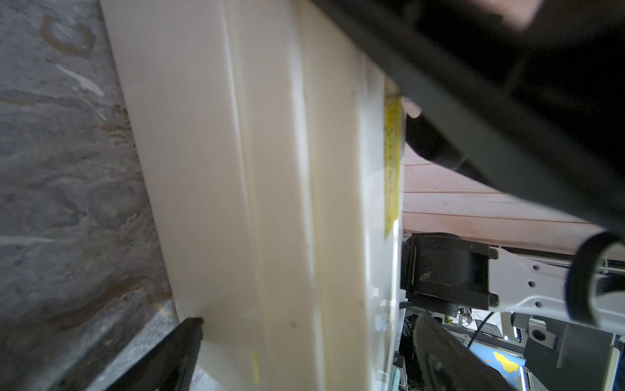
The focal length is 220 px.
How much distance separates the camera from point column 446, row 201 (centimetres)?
55.1
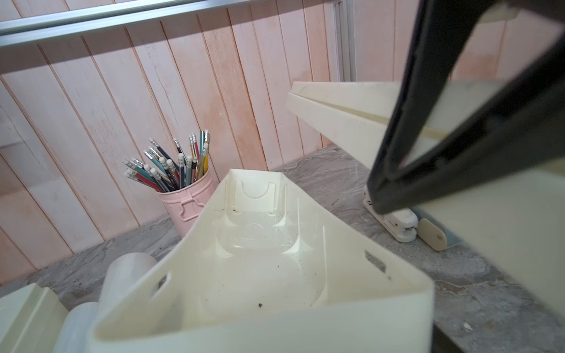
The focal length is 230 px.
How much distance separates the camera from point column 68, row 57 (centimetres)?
40.5
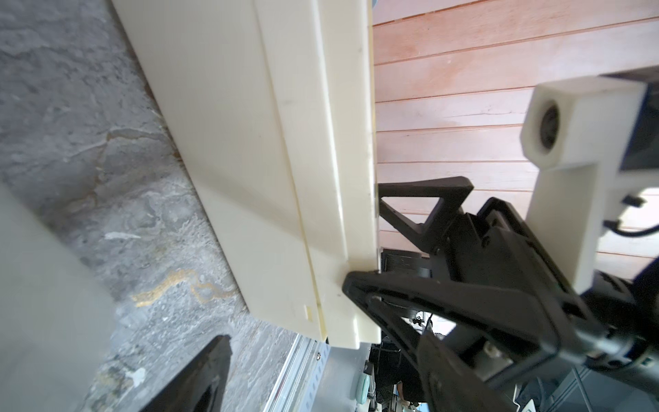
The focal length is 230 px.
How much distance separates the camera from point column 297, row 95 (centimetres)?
8.1
